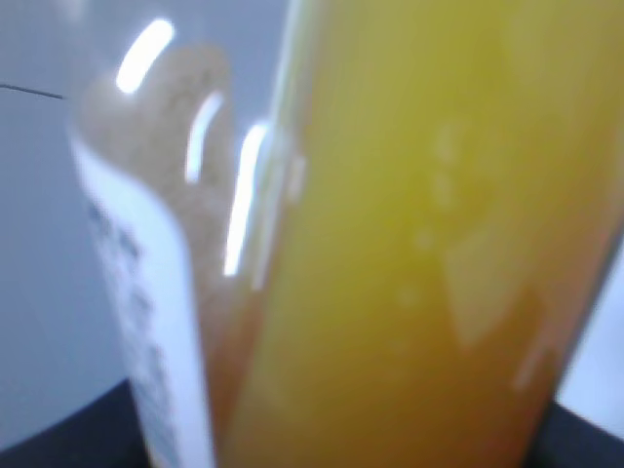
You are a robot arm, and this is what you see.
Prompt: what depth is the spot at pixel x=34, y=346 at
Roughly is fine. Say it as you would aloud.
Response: Thirty-five centimetres.

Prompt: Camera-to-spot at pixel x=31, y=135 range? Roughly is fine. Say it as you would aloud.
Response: Thirty-four centimetres.

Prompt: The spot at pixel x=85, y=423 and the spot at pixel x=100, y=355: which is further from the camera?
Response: The spot at pixel x=100, y=355.

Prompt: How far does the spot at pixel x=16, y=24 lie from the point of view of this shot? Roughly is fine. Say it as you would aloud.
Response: Thirty-two centimetres.

